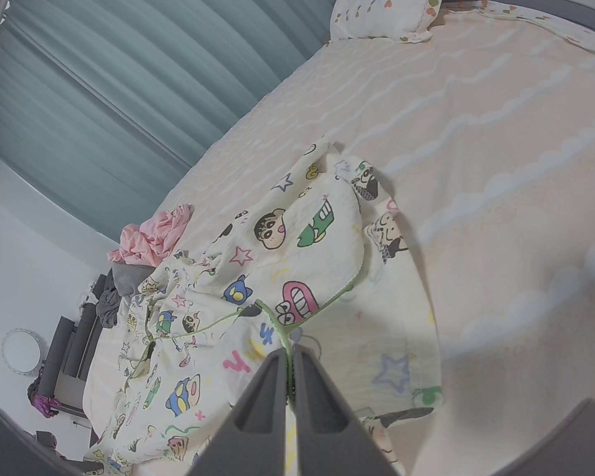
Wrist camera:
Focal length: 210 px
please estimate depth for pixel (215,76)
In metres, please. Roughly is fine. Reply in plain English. The range from the camera to pixel (215,76) is 1.12 metres.
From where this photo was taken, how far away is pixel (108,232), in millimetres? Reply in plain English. From where the picture was taken, pixel (108,232) is about 1980 millimetres away.
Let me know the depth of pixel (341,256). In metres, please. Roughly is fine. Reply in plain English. Pixel (341,256) sits 0.16 metres from the camera.
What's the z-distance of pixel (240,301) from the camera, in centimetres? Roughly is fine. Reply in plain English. From the viewpoint of this photo, pixel (240,301) is 21 centimetres away.
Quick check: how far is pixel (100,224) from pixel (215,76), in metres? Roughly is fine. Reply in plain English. In the real scene, pixel (100,224) and pixel (215,76) are separated by 2.10 metres, point to point.
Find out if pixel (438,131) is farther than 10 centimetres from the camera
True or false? True
